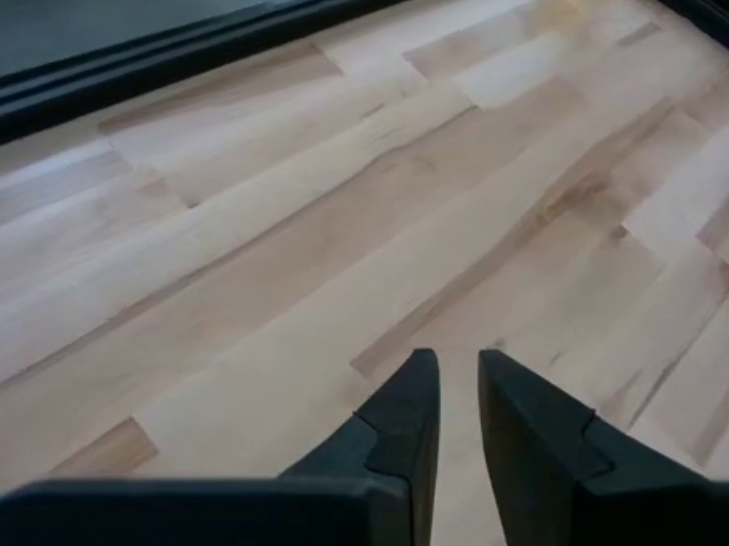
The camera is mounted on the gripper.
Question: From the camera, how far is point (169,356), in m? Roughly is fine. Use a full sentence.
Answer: Along the camera's viewing axis, point (169,356) is 0.27 metres out.

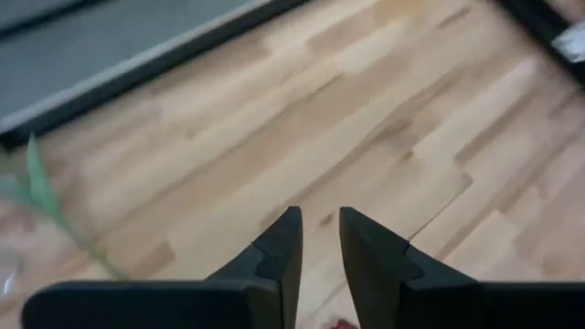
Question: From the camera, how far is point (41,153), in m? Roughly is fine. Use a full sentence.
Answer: Along the camera's viewing axis, point (41,153) is 0.34 metres out.

